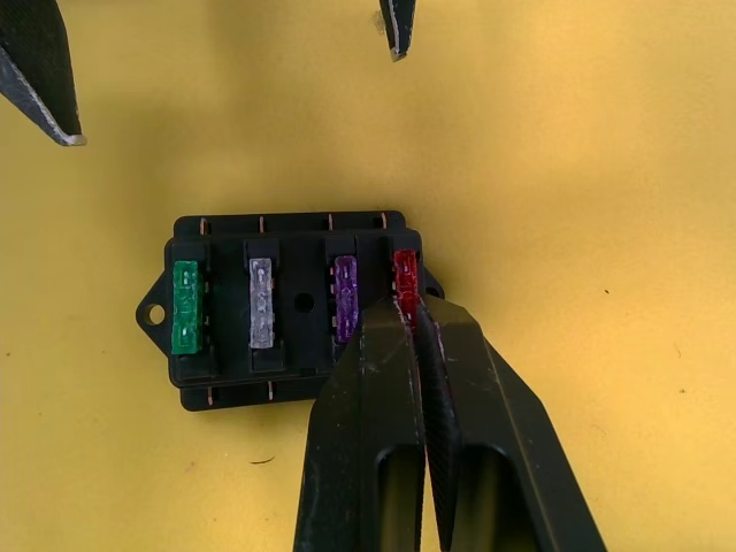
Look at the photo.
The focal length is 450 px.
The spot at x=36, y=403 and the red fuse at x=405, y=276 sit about 107 mm from each other.
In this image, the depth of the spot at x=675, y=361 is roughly 134 mm.
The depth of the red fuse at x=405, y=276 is 108 mm.
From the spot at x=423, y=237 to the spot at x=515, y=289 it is 31 mm.
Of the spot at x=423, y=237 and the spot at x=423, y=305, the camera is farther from the spot at x=423, y=237.
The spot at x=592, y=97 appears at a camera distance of 142 mm.
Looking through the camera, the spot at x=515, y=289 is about 134 mm away.
